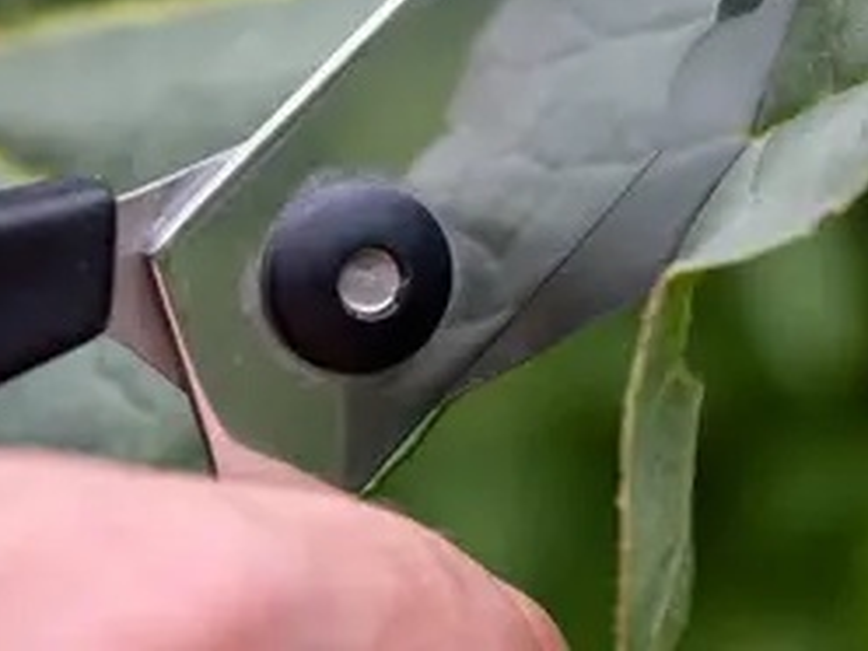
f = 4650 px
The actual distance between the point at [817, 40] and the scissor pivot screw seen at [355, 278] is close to 3.9 cm.
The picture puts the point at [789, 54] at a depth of 35.7 cm.
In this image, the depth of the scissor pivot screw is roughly 35.0 cm.
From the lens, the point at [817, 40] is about 35.3 cm away.
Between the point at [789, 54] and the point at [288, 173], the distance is 3.9 cm.
